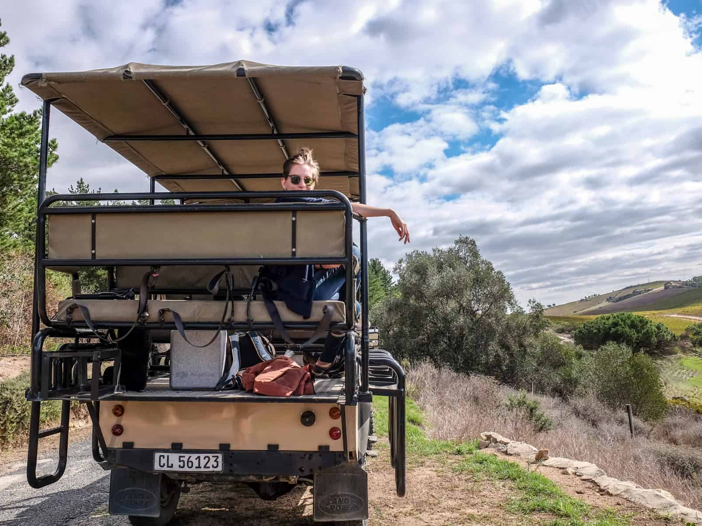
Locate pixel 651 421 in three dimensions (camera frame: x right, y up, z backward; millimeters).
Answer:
(16384, -8648, -30303)

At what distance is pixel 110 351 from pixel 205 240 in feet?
3.17

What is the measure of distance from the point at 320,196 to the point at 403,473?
174 cm

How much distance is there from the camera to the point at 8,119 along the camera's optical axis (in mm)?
12946

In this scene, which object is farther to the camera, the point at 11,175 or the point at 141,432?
the point at 11,175

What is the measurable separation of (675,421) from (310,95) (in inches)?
1330

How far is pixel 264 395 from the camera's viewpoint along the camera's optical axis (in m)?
3.12

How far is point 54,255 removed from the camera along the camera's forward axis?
10.5ft

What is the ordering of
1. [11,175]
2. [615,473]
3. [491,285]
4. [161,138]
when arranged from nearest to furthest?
[161,138] < [615,473] < [11,175] < [491,285]

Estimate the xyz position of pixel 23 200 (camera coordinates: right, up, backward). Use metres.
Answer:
(-9.08, 1.74, -14.87)

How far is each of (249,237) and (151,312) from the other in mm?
754

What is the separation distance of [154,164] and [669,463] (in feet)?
59.5

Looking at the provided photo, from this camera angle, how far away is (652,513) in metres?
4.91

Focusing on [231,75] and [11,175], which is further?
[11,175]

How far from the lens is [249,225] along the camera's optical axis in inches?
124

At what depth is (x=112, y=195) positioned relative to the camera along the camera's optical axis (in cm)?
292

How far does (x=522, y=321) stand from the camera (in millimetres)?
31237

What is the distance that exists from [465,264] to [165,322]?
97.9 feet

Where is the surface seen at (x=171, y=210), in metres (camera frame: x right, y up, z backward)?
(-1.05, 0.31, -3.16)

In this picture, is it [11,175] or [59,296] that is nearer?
[11,175]

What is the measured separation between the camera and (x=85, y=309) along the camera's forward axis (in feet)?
10.4

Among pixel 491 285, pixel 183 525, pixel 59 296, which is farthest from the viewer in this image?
pixel 491 285

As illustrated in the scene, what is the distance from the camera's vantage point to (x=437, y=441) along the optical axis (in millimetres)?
8758
